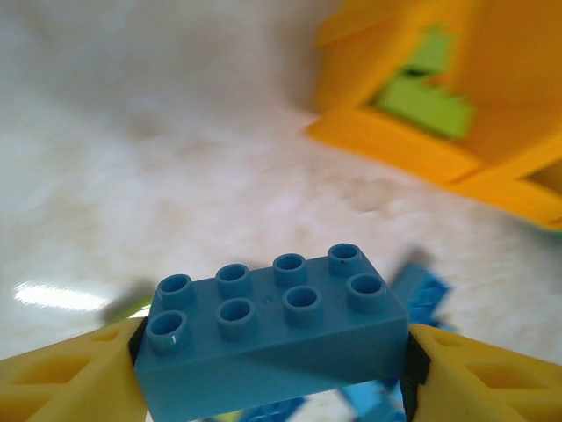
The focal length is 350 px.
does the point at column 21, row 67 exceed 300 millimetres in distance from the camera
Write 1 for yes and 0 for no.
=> 0
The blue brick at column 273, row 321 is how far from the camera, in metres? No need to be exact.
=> 0.08 metres.
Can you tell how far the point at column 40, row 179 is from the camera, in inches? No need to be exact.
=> 6 inches.
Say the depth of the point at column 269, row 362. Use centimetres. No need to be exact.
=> 8 centimetres.
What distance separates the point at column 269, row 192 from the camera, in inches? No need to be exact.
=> 8 inches.
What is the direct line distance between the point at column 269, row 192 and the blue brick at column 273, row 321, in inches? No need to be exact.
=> 5 inches.
